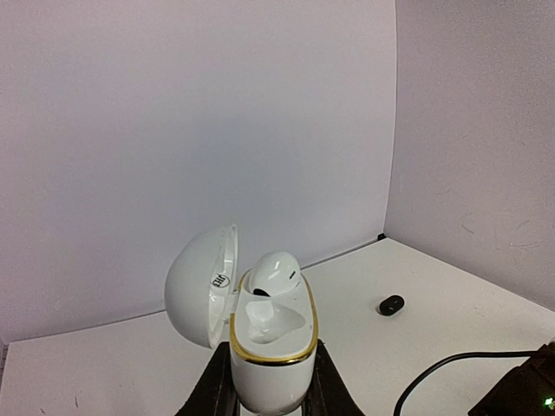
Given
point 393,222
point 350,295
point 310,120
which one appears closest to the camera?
point 350,295

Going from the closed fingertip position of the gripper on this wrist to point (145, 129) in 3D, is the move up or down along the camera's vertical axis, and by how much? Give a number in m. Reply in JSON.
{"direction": "up", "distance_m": 0.184}

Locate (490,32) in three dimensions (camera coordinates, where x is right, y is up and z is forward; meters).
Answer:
(0.593, 0.457, 0.543)

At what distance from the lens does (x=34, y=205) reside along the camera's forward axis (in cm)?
40.5

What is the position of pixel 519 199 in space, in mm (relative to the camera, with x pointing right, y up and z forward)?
(657, 8, 580)

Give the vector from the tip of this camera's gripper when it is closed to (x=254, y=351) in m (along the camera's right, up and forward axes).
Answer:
(-0.003, 0.018, -0.030)

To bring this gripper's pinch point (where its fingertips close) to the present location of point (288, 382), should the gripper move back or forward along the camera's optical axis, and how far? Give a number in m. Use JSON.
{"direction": "back", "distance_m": 0.030}

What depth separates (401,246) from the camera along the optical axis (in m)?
0.884

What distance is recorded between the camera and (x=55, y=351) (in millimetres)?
409

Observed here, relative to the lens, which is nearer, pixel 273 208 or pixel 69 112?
pixel 69 112

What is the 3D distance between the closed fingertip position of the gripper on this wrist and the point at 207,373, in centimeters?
2.8

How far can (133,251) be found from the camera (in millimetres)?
533

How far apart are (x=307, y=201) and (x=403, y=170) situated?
15.33 inches

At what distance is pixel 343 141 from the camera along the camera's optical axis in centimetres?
76.8

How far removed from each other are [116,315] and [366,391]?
507 mm

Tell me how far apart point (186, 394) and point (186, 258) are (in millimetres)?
414

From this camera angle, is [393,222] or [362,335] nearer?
[362,335]

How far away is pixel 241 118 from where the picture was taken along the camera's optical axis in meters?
0.587

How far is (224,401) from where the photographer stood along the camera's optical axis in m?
0.067

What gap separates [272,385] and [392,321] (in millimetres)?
579

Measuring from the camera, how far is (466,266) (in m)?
0.742

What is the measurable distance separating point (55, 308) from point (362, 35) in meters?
0.999

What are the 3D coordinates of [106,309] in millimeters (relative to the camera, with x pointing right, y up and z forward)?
(-341, -224, 525)

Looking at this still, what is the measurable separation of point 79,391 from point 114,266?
25.2 cm

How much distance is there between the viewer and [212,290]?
80 mm

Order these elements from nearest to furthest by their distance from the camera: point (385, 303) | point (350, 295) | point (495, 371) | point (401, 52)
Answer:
point (495, 371) → point (385, 303) → point (350, 295) → point (401, 52)

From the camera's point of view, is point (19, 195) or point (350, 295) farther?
point (350, 295)
